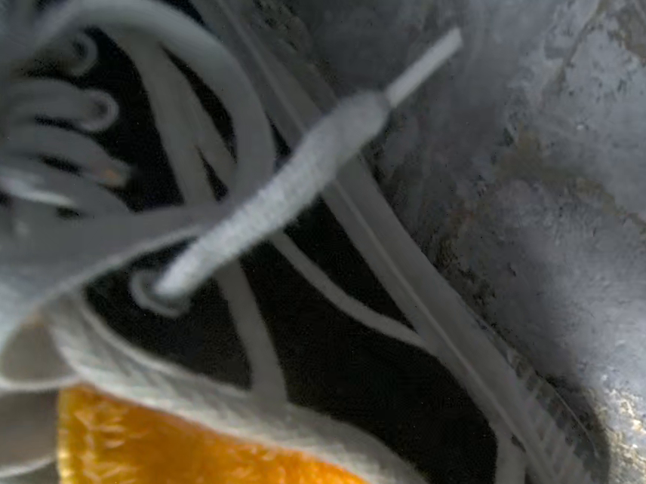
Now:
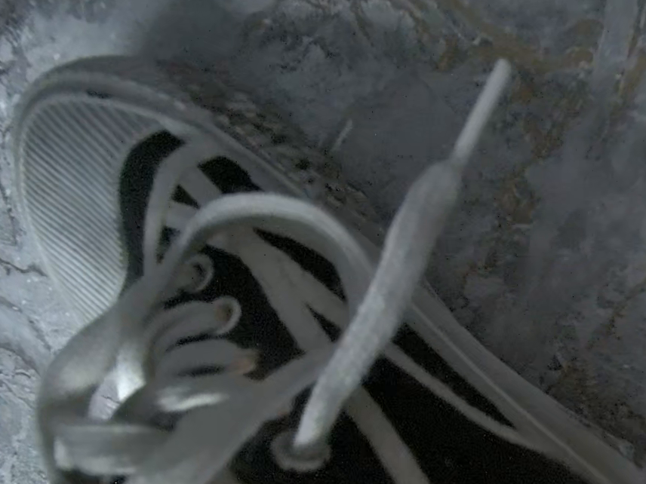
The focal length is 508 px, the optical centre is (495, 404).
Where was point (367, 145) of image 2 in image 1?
out of view
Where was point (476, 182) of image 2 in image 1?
out of view
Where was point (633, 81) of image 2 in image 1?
out of view
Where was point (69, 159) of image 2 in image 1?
out of view
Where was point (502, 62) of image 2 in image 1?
out of view
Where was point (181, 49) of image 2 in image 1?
out of view
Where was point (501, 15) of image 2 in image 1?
out of view
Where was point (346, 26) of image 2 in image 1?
out of view
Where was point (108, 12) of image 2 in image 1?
out of view
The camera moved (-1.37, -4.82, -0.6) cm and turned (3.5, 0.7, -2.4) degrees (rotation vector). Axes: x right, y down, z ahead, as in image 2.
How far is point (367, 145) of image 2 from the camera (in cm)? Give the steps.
Match in image 1: out of view, so can't triangulate
Depth by eye ≈ 14.3 cm
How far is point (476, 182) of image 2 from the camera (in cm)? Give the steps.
Match in image 1: out of view, so can't triangulate
Depth by eye ≈ 13.8 cm
